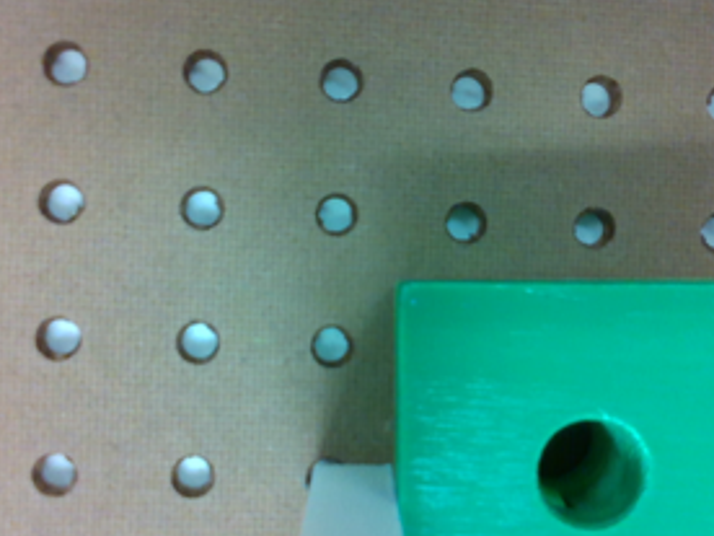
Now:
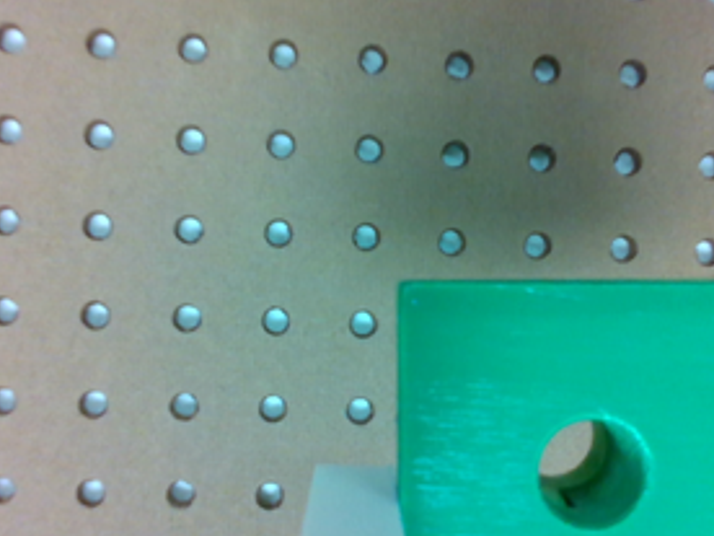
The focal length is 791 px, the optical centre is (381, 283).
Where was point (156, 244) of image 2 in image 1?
[10, 225]
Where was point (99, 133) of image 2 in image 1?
out of view
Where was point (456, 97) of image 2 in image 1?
[473, 1]
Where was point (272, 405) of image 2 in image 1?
[194, 469]
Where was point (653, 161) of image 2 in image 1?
out of view
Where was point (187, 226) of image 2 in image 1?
[60, 197]
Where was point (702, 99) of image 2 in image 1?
out of view
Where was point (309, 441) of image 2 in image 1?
[249, 524]
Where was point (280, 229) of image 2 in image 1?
[205, 201]
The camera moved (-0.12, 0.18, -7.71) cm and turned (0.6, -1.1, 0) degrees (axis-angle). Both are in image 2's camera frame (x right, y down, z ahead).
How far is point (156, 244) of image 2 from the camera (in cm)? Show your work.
In image 1: (10, 225)
Lens distortion: small
With the camera's turn undone = (10, 225) rotated by (-0.6, 1.1, 0) degrees = (29, 234)
Disparity in x = 29 - 156 = -127 px
Pixels from centre = 29 - 381 = -352 px
Depth = (focal length · move right - pixels from centre · move ahead) / disparity = (791 · (-0.12) - (-352) · (-7.71)) / (-127) = (-94.92 - 2713.92) / (-127) = -2808.84 / (-127) = 22.1 cm
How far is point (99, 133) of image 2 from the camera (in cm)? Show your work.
In image 1: out of view, so can't triangulate
Estimated depth ≈ 22.2 cm
